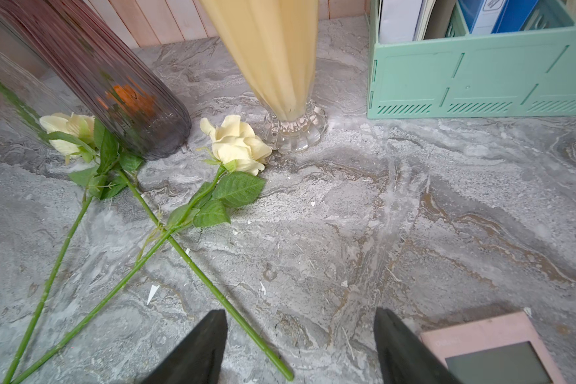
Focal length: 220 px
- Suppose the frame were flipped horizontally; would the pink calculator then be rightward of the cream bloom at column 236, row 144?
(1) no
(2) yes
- (1) no
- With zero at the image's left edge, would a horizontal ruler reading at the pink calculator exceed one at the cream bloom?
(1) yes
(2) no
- (1) yes
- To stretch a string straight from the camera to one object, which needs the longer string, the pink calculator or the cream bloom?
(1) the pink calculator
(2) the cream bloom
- (2) the cream bloom
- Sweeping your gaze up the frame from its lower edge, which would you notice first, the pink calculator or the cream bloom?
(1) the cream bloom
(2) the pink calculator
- (2) the pink calculator
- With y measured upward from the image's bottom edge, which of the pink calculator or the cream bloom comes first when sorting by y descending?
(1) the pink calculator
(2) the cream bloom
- (2) the cream bloom
